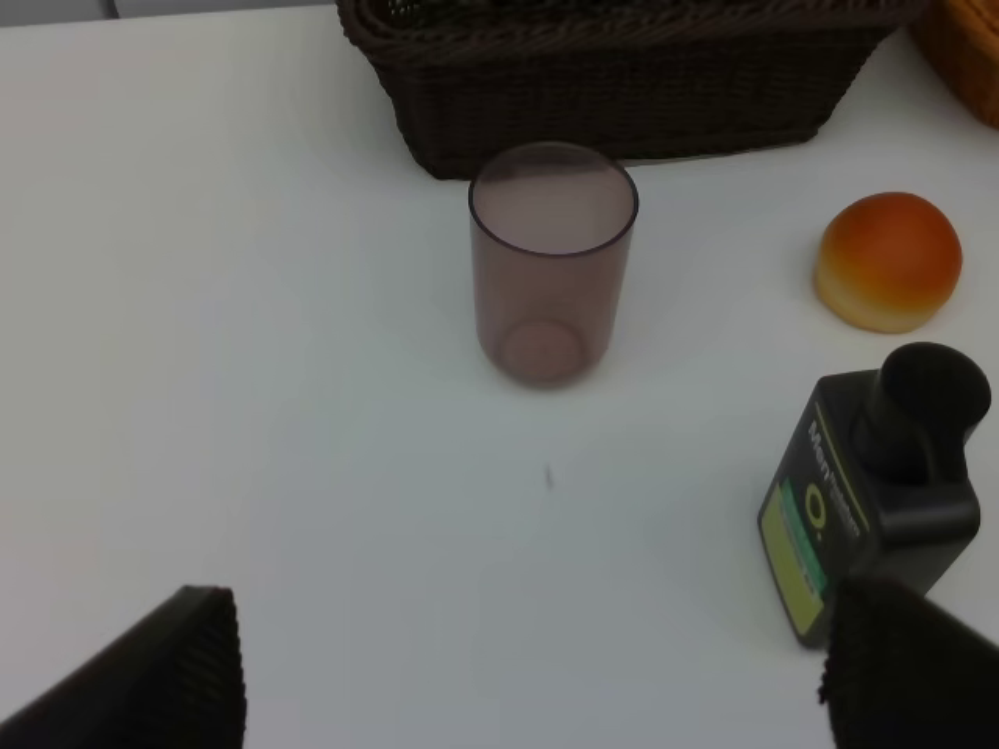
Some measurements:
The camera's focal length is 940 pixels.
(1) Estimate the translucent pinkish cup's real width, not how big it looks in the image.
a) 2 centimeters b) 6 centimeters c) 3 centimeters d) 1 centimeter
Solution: b
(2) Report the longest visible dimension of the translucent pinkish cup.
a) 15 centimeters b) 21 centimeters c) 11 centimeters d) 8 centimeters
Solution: c
